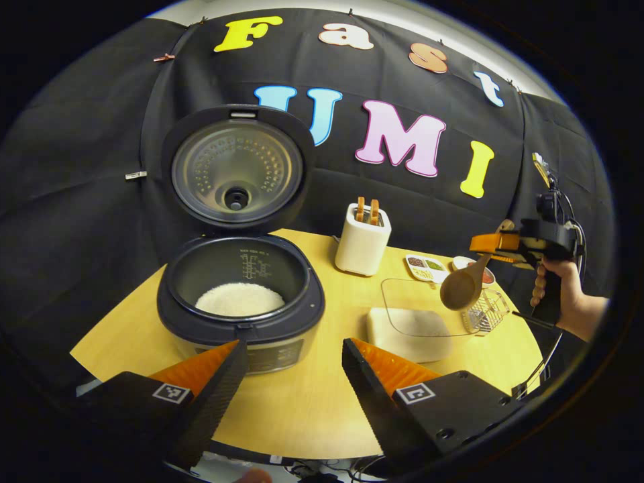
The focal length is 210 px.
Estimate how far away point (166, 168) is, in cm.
25.8
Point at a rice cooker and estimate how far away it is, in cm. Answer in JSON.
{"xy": [243, 301], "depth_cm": 37.1}
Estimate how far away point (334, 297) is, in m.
0.492
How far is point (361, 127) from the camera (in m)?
0.644
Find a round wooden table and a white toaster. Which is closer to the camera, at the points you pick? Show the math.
Round wooden table: at (302, 403), depth ≈ 23.8 cm
White toaster: at (363, 239), depth ≈ 52.2 cm
Comparison: 23.8 < 52.2
Closer to the camera: round wooden table
